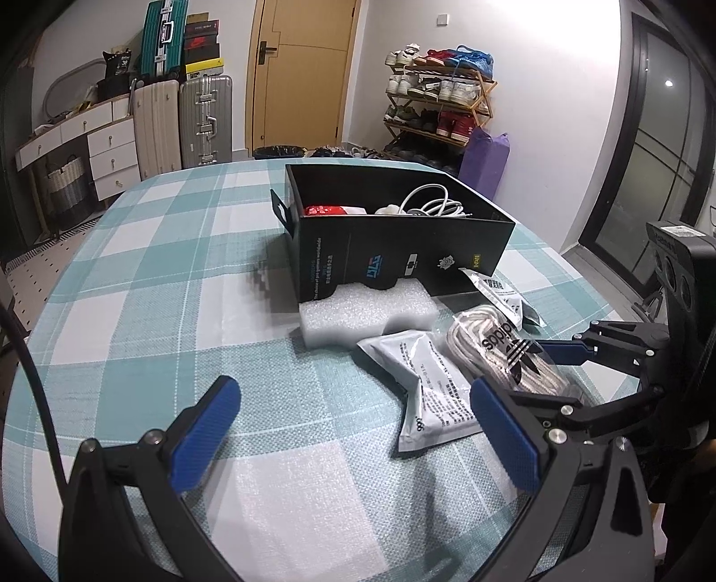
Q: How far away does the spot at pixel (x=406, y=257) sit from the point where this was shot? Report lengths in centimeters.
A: 19 centimeters
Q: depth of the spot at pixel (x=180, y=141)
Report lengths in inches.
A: 50 inches
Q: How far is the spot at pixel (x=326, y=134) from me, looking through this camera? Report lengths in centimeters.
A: 230 centimeters
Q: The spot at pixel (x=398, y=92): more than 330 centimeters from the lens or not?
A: no
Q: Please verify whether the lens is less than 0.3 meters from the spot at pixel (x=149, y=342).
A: yes
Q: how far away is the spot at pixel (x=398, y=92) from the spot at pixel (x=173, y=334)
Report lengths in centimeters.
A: 179 centimeters
